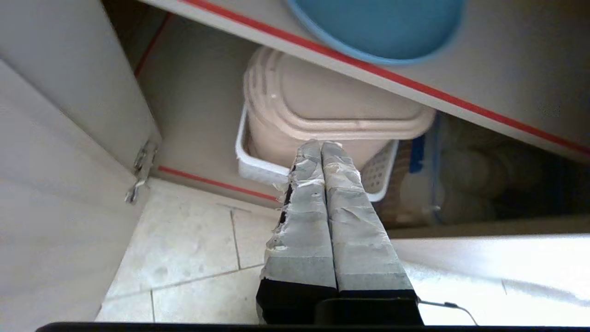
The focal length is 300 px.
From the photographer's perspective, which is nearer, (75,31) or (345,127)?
(75,31)

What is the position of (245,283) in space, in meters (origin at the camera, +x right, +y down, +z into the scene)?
(-0.115, 0.253, 0.661)

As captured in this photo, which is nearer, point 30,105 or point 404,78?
point 30,105

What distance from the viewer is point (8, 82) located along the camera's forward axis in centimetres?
17.7

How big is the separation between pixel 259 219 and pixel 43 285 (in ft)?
1.421

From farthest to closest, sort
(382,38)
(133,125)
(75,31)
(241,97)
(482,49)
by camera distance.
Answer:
(241,97)
(133,125)
(482,49)
(382,38)
(75,31)

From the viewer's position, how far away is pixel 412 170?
545mm

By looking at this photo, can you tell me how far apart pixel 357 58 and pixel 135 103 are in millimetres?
301

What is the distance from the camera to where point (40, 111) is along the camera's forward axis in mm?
211

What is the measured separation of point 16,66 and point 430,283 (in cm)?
87.3

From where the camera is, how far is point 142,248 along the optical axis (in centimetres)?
61.9

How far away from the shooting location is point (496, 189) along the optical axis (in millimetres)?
559

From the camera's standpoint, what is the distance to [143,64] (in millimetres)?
650

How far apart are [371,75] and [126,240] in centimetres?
52.1

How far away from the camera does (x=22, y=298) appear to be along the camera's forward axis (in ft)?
0.901

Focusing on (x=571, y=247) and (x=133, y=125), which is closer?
(x=571, y=247)

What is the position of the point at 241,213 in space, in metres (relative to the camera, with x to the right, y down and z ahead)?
(-0.128, 0.100, 0.691)

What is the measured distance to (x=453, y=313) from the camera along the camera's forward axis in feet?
2.550

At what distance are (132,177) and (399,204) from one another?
1.552 ft

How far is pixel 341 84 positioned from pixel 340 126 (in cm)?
5.4

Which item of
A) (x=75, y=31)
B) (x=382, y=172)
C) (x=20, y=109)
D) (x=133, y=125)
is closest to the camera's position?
(x=20, y=109)

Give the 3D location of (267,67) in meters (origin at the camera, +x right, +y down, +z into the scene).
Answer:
(-0.036, -0.125, 0.362)

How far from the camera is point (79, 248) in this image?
360mm
